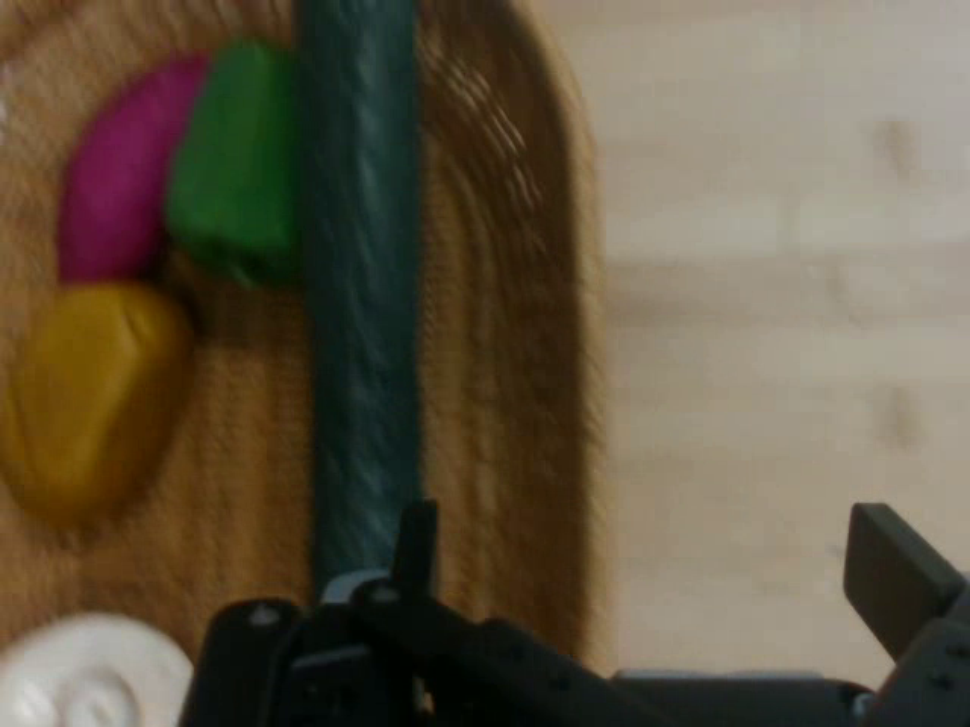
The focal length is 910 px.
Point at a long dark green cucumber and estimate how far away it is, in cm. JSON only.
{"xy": [355, 44], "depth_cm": 27.4}
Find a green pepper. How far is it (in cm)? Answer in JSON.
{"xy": [231, 203], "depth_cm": 31.6}
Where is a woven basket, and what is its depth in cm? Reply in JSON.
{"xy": [217, 533], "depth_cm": 35.7}
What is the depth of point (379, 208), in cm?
27.5
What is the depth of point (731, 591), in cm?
31.9
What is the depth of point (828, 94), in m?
0.35
